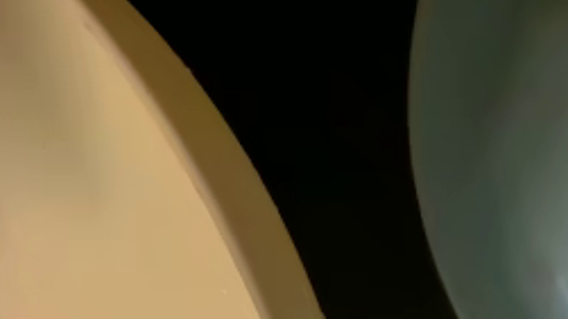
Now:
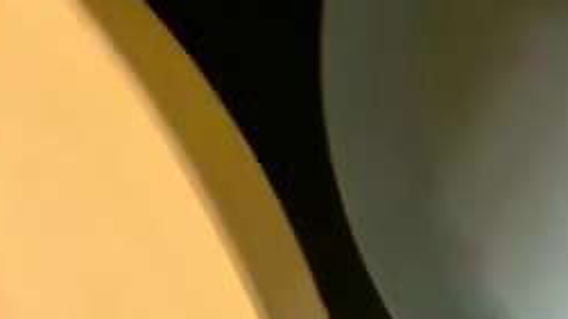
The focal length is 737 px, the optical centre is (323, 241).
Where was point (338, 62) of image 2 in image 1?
[425, 64]
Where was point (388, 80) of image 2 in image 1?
[474, 85]
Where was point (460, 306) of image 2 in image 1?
out of view
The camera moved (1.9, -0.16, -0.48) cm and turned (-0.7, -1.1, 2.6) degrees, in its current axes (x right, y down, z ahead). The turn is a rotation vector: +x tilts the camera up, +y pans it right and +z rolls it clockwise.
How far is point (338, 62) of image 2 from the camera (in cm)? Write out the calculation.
Match in image 1: (425, 64)
Lens distortion: small
Without the rotation = (425, 64) rotated by (0.7, 1.1, -2.6) degrees = (431, 49)
Parallax in x = 431 − 338 = 93 px
Pixels from centre = 431 − 323 = 108 px
Depth = (focal length × move right − pixels from centre × move ahead) ÷ parallax = (737 × 1.9 − 108 × (-0.48)) ÷ 93 = (1400.3 − (-51.84)) ÷ 93 = 1452.14 ÷ 93 = 15.6 cm
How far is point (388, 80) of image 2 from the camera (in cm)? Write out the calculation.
Match in image 1: (474, 85)
Lens distortion: small
Without the rotation = (474, 85) rotated by (0.7, 1.1, -2.6) degrees = (482, 68)
Parallax in x = 482 − 388 = 94 px
Pixels from centre = 482 − 323 = 159 px
Depth = (focal length × move right − pixels from centre × move ahead) ÷ parallax = (737 × 1.9 − 159 × (-0.48)) ÷ 94 = (1400.3 − (-76.32)) ÷ 94 = 1476.62 ÷ 94 = 15.7 cm
